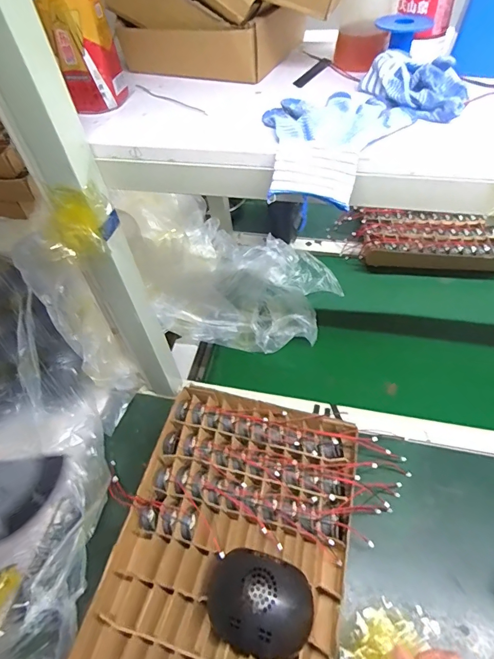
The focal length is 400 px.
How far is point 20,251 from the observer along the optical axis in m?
0.832

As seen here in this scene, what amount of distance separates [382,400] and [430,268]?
0.358 m

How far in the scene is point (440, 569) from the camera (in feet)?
2.040

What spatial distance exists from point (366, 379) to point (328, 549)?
302 millimetres

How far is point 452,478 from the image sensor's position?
0.680m

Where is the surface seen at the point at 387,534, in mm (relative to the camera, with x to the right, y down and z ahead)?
(210, 300, 648)

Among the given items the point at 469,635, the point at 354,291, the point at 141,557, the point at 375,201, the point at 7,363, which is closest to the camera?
the point at 375,201

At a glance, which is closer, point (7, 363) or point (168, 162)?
point (168, 162)

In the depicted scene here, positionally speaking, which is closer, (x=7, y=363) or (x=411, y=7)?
(x=411, y=7)

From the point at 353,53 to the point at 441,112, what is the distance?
18.8 cm

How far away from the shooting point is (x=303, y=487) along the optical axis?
2.123 feet

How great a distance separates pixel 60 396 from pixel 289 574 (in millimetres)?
440

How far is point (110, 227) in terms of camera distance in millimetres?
462

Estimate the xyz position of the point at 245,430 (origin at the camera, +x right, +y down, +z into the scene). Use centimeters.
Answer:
(-0.2, 16.4, 70.2)

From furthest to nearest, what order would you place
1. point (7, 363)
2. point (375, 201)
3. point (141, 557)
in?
point (7, 363)
point (141, 557)
point (375, 201)

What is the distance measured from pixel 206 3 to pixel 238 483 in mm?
652

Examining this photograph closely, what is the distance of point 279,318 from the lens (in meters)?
0.843

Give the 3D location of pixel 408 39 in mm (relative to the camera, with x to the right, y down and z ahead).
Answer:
(187, -335, 430)

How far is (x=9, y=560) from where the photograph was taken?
65.4 centimetres

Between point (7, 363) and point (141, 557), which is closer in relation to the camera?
point (141, 557)

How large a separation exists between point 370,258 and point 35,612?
2.814 ft

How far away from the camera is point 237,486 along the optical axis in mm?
657

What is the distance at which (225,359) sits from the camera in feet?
2.914
